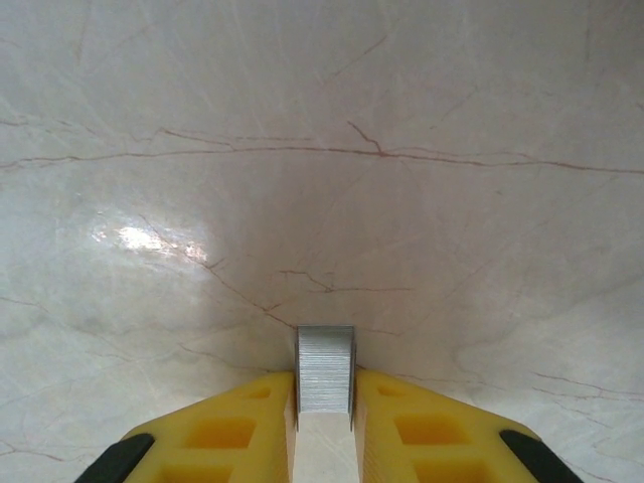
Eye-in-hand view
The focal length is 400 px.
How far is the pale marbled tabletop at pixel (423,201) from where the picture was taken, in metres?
0.072 metres
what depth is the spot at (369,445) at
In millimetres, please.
66 millimetres
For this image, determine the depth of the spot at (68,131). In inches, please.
2.6 inches
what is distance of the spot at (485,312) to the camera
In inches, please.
3.3 inches
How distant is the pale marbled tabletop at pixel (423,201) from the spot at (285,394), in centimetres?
4.5 centimetres
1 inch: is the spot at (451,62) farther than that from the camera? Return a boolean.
true
